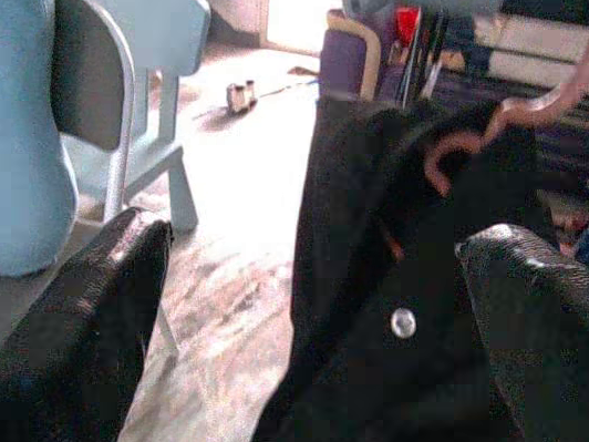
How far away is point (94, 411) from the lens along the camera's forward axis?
0.07m

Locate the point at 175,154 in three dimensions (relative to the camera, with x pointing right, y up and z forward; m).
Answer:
(-0.301, 0.168, 1.130)

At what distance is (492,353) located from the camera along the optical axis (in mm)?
92

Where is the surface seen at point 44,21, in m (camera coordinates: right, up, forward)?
(-0.281, 0.224, 0.495)

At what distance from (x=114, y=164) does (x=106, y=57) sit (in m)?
0.13

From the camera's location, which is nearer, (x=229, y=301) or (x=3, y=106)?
(x=3, y=106)

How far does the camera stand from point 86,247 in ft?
0.26

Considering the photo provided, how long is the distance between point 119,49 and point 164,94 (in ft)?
1.93

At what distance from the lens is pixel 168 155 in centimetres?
110.6

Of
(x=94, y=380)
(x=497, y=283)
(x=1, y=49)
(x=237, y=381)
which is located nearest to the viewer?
(x=94, y=380)

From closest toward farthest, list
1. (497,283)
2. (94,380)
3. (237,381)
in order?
(94,380) → (497,283) → (237,381)

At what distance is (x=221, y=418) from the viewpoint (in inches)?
34.56

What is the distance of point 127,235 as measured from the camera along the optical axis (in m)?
0.08

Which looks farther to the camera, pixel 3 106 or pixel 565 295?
pixel 3 106

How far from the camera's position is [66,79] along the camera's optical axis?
544 mm

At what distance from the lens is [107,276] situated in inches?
2.75

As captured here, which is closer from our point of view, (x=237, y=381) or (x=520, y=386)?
(x=520, y=386)

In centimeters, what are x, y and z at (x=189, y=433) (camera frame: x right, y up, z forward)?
(-19.8, -40.3, 84.7)

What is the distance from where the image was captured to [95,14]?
53.5cm

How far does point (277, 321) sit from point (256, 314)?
5.6 centimetres

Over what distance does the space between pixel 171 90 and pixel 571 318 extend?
1140 millimetres

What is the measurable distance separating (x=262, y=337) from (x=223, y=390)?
157 mm

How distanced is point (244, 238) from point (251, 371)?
0.43 meters
